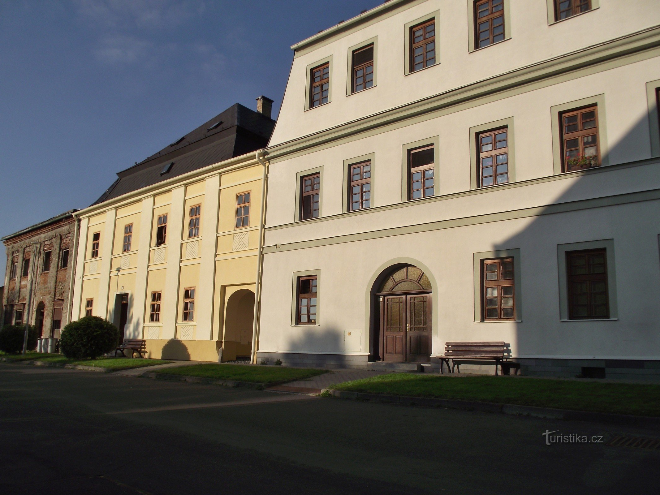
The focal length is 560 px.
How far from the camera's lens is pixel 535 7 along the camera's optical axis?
1544 cm

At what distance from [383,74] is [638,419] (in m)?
13.7

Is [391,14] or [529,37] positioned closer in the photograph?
[529,37]

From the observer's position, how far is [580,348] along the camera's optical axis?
13.3 m

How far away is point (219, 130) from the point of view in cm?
2663

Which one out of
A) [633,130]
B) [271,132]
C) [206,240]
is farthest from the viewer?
[271,132]

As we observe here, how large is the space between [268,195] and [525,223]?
402 inches

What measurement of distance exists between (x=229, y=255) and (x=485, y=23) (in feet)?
41.7

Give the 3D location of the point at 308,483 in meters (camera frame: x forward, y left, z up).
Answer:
(5.15, 0.20, -2.16)

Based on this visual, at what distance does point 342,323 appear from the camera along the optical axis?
59.8ft

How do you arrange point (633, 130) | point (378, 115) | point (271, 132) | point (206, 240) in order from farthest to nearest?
point (271, 132)
point (206, 240)
point (378, 115)
point (633, 130)

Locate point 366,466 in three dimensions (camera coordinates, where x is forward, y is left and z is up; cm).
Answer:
(588, -38, -228)

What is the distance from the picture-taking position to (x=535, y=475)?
18.0 ft

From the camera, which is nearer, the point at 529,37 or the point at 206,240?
the point at 529,37

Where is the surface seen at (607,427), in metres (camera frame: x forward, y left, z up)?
(8.13, -4.01, -2.60)

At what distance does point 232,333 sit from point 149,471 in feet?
58.5

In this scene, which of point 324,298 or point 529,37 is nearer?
point 529,37

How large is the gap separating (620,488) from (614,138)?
10.6m

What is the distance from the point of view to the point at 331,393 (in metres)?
12.5

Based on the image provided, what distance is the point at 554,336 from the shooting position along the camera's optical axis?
1368cm

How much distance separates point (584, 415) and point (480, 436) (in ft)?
7.60

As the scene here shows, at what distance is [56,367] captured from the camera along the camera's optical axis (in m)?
22.8

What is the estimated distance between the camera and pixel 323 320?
1880 centimetres
